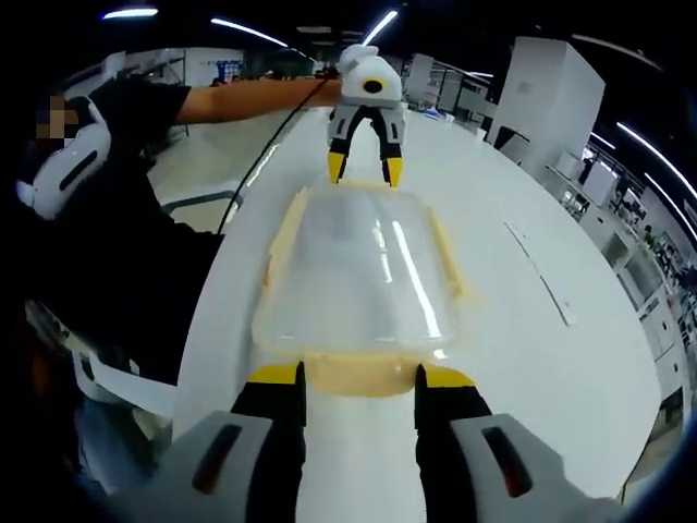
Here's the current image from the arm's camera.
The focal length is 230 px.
What's the distance from my viewpoint to the spot at pixel 455,78 in m?
Answer:
4.561 m
Is the spot at pixel 440,191 at a shallower depth than the spot at pixel 520,336? Return a boolean.
Answer:
false
How much distance separates the camera from the spot at pixel 304,81 in m?
Answer:
0.301 m
